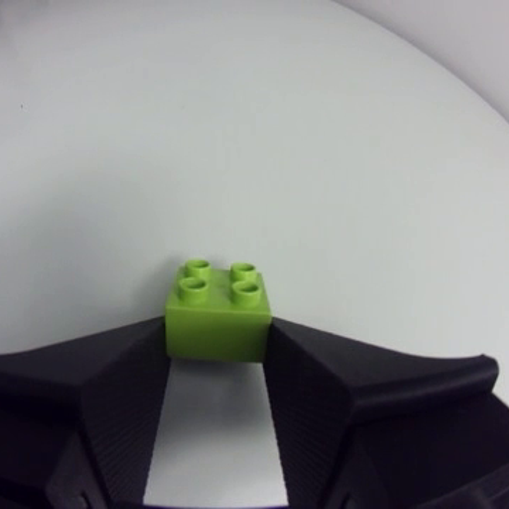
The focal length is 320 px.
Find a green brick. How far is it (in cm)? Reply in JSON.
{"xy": [215, 306], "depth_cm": 10.3}
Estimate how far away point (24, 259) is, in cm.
12.9
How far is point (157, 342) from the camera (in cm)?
9.2
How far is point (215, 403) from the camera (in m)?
0.108
